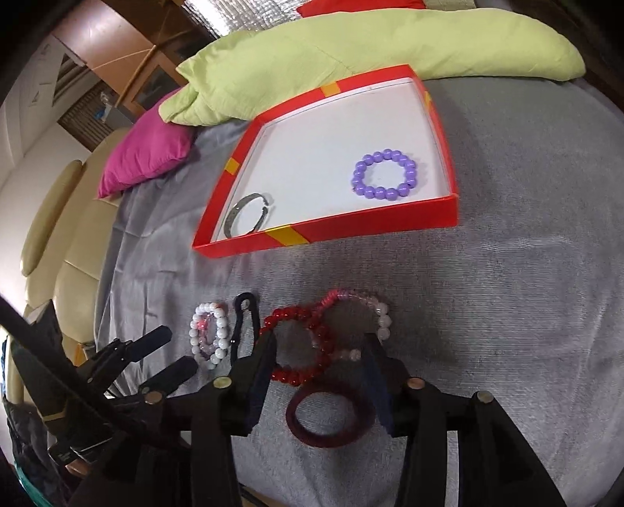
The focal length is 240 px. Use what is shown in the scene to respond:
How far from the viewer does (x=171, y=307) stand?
0.269 meters

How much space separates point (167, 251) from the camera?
34.7cm

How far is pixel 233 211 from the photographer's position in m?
0.268

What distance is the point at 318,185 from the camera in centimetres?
21.6

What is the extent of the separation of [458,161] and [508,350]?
0.490 feet

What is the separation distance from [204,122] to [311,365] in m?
0.542

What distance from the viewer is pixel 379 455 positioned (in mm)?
109

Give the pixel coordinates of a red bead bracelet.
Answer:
[300,346]

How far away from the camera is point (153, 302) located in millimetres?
308

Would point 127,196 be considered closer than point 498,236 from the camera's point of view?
No

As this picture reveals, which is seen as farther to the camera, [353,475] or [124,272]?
[124,272]

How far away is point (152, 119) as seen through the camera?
0.455m

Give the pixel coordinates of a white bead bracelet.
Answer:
[208, 332]

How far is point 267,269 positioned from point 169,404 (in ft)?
0.494

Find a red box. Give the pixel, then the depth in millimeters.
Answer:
(332,233), 178 millimeters

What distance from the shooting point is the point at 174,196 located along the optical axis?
472 mm

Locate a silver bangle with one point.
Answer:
[247, 212]

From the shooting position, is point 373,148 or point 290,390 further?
point 373,148

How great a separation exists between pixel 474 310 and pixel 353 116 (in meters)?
0.256

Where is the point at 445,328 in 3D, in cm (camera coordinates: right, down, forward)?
(7.4, 3.1, 12.1)

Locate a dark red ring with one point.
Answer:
(330, 415)

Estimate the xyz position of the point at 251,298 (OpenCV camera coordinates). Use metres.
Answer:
(-0.054, 0.020, 0.196)

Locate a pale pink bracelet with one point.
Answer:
[362,316]
